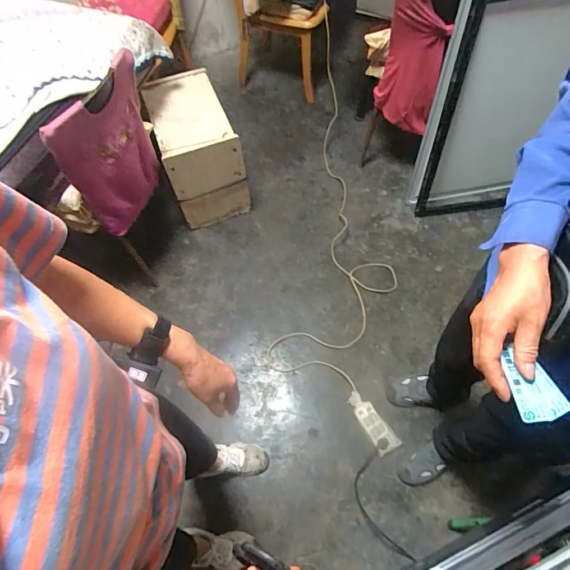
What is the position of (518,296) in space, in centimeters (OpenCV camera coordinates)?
(26.3, 1.3, 45.6)

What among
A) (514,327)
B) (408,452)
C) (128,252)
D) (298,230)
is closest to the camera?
(514,327)

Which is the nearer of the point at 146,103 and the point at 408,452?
the point at 408,452

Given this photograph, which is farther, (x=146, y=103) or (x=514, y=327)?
(x=146, y=103)

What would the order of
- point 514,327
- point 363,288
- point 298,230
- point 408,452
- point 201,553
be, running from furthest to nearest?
point 298,230 > point 363,288 > point 408,452 > point 201,553 > point 514,327

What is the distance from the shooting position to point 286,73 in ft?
7.439

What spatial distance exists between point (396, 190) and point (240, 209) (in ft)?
2.342

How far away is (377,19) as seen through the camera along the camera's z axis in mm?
1462

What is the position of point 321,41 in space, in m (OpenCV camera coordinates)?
(0.166, -1.118, 1.853)

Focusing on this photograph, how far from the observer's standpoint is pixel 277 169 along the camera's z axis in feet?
6.559

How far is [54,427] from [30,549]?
7.4cm

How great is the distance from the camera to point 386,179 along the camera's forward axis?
1.884 m

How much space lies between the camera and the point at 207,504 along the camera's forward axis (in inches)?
52.23

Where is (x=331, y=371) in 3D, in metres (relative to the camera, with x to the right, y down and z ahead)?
(0.175, 0.324, 1.508)

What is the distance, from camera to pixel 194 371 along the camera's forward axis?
58.5 centimetres

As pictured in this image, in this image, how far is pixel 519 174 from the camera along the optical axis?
53.8 cm

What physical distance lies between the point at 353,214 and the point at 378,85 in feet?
1.749

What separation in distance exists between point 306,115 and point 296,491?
1730 millimetres

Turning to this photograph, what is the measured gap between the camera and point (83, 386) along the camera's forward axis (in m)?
0.321

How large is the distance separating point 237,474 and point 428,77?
154.9 cm

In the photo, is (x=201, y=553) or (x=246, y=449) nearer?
(x=201, y=553)

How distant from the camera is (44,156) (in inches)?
41.68

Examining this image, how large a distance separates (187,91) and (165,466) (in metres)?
1.475
